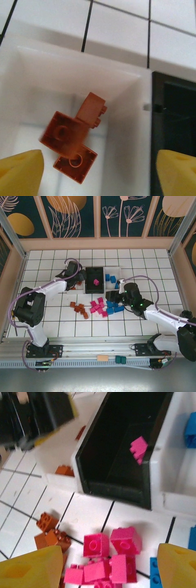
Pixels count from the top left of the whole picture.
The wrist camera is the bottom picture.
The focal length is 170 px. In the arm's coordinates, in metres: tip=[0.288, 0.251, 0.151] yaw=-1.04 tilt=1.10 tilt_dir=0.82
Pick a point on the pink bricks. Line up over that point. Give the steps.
Pink bricks: at (119, 569)
Going straight down, the gripper lands at: (168, 574)
Offset right in the picture ≈ -0.048 m
Offset up in the picture ≈ 0.006 m
Picture right, in the arm's axes = (cos(yaw), sin(yaw)) = (cos(-1.04), sin(-1.04)) = (0.506, -0.862)
Picture up, in the arm's axes = (-sin(yaw), cos(yaw)) = (0.862, 0.506)
Move = offset right * picture right + offset up * picture up = -0.048 * (0.506, -0.862) + 0.006 * (0.862, 0.506) = (-0.019, 0.044) m
Target = tip + move = (0.288, 0.251) + (-0.019, 0.044) = (0.269, 0.295) m
Length of the move = sqrt((-0.019)^2 + 0.044^2) = 0.048 m
Already lined up (within 0.02 m)? 0.048 >= 0.02, so no
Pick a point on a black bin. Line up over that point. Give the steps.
Black bin: at (114, 492)
Going straight down, the gripper lands at: (168, 574)
Offset right in the picture ≈ -0.044 m
Offset up in the picture ≈ 0.106 m
Picture right, in the arm's axes = (cos(yaw), sin(yaw)) = (cos(-1.04), sin(-1.04)) = (0.506, -0.862)
Picture up, in the arm's axes = (-sin(yaw), cos(yaw)) = (0.862, 0.506)
Move = offset right * picture right + offset up * picture up = -0.044 * (0.506, -0.862) + 0.106 * (0.862, 0.506) = (0.069, 0.092) m
Target = tip + move = (0.288, 0.251) + (0.069, 0.092) = (0.357, 0.343) m
Length of the move = sqrt(0.069^2 + 0.092^2) = 0.115 m
Already lined up (within 0.02 m)? 0.115 >= 0.02, so no
